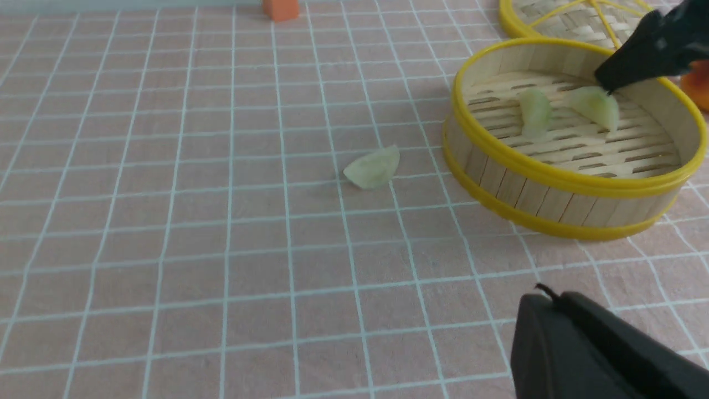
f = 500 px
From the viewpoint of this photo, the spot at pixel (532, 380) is 0.101 m away.
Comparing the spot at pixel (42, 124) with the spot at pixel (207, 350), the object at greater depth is the spot at pixel (42, 124).
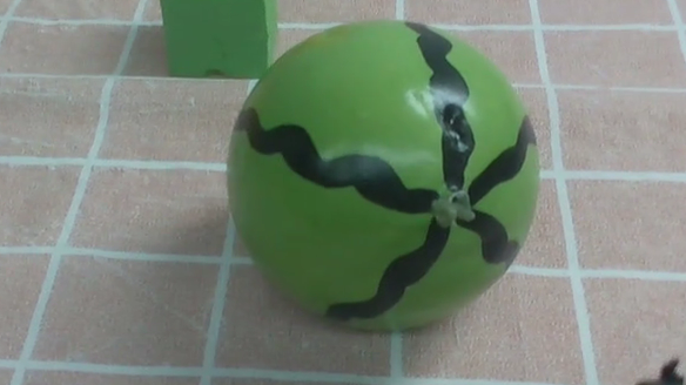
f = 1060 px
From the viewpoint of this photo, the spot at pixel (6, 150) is 0.332 m away.
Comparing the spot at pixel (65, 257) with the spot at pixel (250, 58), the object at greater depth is the spot at pixel (250, 58).
